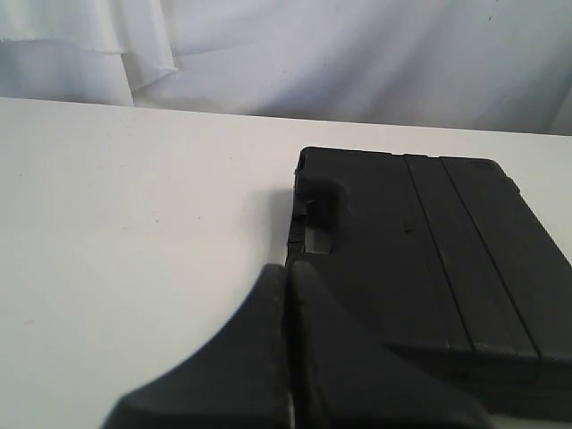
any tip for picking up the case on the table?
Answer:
Try gripping it at the cutout on its left side, and keep it level as you lift.
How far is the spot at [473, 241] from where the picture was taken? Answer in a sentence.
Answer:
From where the picture was taken, the spot at [473, 241] is about 344 millimeters away.
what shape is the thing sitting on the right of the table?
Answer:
It's a flat rectangular box shape with grooves running across the top.
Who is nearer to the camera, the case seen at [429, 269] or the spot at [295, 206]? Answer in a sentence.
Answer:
Between the case seen at [429, 269] and the spot at [295, 206], the lens is nearest to the case seen at [429, 269].
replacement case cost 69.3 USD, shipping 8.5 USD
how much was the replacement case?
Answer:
69.3 USD
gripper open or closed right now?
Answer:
Looks closed.
